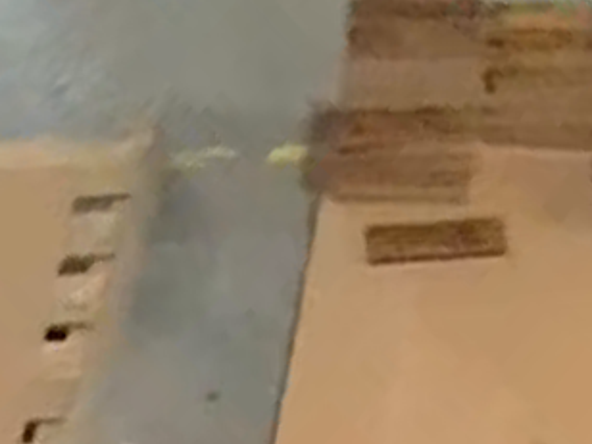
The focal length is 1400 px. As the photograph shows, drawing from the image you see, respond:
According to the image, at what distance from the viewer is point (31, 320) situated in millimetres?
1709

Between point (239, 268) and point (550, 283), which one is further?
point (239, 268)

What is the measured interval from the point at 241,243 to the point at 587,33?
0.58 metres

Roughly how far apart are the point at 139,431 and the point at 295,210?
0.50 m

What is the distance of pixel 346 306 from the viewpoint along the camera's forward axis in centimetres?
167.8

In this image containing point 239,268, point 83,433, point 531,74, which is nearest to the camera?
point 83,433

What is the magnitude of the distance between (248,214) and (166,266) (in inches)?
5.52

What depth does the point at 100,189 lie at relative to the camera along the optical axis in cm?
182.8

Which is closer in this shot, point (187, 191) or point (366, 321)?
point (366, 321)

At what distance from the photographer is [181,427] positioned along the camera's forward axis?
1.69 metres

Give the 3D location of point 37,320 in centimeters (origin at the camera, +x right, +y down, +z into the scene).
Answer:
(-30.7, 11.7, 171.0)

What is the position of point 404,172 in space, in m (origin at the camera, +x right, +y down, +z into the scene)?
(0.137, -0.063, 1.764)

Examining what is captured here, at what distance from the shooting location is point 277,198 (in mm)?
2044

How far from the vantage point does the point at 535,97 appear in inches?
70.36

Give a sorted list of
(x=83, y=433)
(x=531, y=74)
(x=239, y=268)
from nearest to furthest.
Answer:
(x=83, y=433), (x=531, y=74), (x=239, y=268)

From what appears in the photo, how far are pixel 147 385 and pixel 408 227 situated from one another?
372mm

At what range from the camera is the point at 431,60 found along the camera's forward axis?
1.79m

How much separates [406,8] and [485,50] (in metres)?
0.12

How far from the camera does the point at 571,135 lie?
1770mm

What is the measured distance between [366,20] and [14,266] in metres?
0.54

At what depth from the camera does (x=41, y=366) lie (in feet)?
5.48

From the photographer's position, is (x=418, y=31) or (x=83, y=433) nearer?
(x=83, y=433)

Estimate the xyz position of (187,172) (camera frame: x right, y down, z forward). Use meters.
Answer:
(-0.156, -0.072, 2.048)
